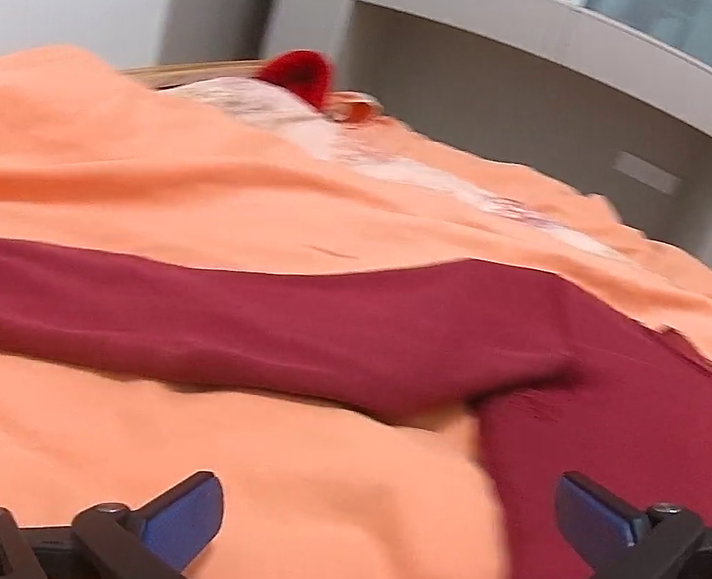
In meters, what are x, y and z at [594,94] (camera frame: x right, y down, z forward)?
(0.943, -0.815, 1.983)

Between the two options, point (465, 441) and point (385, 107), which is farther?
point (385, 107)

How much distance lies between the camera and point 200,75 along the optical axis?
0.948 metres

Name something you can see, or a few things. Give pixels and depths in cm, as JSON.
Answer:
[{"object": "dark red long-sleeved sweater", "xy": [661, 427], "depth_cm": 31.4}, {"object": "orange bedspread", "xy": [17, 427], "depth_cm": 17.5}, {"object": "patterned cloth", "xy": [266, 105], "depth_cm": 85.8}]

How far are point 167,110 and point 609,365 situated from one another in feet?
1.562

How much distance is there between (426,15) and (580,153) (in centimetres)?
90.1

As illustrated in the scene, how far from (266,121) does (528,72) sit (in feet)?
5.273

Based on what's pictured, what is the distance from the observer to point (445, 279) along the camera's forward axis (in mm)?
388

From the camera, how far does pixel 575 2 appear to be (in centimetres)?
198.9

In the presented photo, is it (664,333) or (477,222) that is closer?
(664,333)

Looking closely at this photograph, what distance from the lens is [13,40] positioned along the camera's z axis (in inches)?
47.45

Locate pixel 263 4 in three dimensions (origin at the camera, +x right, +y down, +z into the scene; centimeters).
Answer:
(-40.0, -120.5, 207.1)

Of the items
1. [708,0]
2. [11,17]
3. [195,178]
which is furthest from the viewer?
[708,0]

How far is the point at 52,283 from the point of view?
0.249 m

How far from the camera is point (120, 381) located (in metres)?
0.221

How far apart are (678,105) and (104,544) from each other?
1.812 metres

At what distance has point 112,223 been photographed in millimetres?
342

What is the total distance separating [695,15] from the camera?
191.8cm
